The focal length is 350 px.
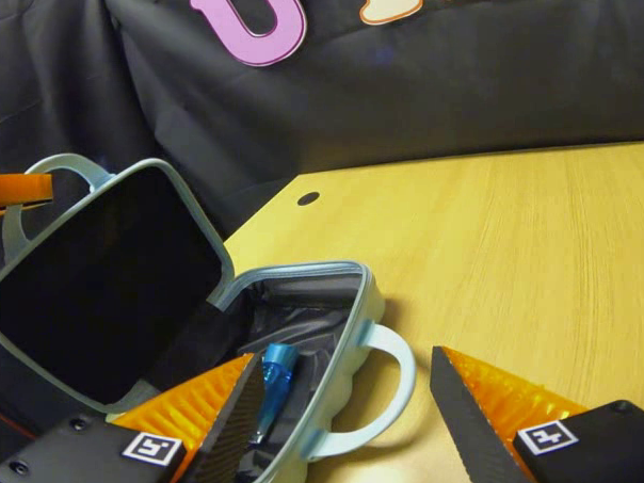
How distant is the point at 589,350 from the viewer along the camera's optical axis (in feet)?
0.823

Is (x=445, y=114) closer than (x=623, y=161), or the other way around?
(x=623, y=161)

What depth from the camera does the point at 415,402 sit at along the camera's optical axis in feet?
0.996

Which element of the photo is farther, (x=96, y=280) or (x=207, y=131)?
(x=207, y=131)

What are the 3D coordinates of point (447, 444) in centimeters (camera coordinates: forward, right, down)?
(25.0, 11.1, 21.7)

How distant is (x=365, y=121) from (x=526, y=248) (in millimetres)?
453

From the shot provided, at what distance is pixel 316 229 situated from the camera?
666 millimetres

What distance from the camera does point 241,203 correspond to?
100.2 centimetres

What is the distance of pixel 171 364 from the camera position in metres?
0.390

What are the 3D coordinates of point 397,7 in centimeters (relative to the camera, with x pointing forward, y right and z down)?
(47.0, 13.0, -47.3)

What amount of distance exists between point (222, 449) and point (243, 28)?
32.18 inches

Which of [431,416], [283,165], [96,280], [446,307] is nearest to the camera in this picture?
[431,416]

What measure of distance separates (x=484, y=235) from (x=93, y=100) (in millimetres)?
1009

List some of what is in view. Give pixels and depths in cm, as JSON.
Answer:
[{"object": "blue bottle", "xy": [275, 365], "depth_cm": 39.0}, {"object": "wooden table", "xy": [566, 268], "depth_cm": 34.4}]

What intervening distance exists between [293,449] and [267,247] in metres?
0.492

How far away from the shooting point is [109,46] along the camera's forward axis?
2.275 ft

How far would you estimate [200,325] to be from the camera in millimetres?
442

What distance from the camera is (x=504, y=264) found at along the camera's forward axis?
1.310 feet
